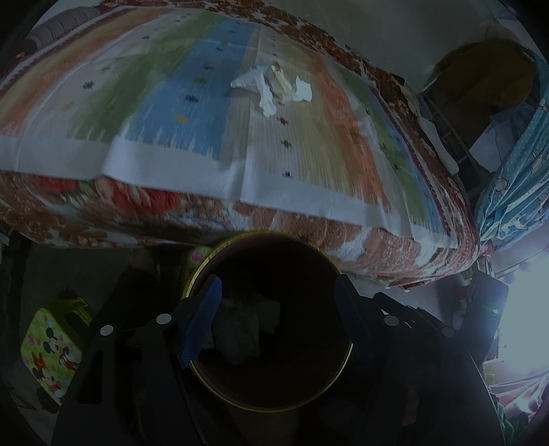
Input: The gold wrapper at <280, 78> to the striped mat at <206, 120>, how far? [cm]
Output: The segment joining the gold wrapper at <280, 78> and the striped mat at <206, 120> has a length of 16.6 centimetres.
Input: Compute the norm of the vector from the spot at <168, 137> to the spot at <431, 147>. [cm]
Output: Measured point to point, the spot at <168, 137> and the spot at <431, 147> are 118.6 centimetres apart.
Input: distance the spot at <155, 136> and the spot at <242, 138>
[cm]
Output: Measured point to point, the spot at <155, 136> and the spot at <242, 138> are 11.0 centimetres apart.
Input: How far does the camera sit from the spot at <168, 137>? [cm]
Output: Relative to the camera, the spot at <168, 137> sits at a depth of 19.8 centimetres.
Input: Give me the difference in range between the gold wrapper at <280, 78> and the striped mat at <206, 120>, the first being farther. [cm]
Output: The extra depth of the gold wrapper at <280, 78> over the striped mat at <206, 120> is 6.3 centimetres.
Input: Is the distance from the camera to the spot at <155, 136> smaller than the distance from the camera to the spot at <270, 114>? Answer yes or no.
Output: yes
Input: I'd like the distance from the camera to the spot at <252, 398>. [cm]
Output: Measured from the camera, the spot at <252, 398> is 20.2 centimetres away.
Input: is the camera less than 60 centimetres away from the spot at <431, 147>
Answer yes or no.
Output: no
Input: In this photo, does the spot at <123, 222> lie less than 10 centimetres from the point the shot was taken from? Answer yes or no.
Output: no
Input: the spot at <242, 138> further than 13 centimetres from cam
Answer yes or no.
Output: yes
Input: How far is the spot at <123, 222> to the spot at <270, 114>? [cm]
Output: The distance of the spot at <123, 222> from the spot at <270, 114> is about 26.7 centimetres.
